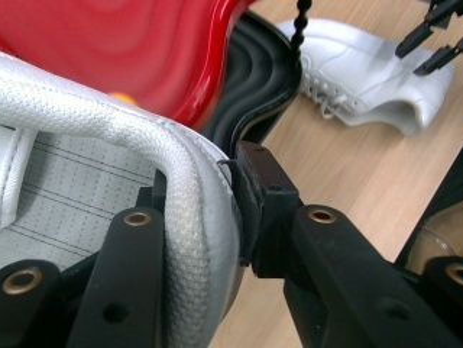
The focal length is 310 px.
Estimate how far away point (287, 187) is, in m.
0.082
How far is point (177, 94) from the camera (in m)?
0.216
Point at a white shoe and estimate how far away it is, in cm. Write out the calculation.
Pixel: (362, 83)
Edge pixels: (355, 125), (382, 40)
Size in the image = √((382 - 355)² + (125 - 40)²) = 89 px
Actual size ≈ 12.0 cm
Depth = focal length × actual size / size in the image = 310 × 12.0 / 89 = 41.8 cm
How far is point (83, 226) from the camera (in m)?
0.153
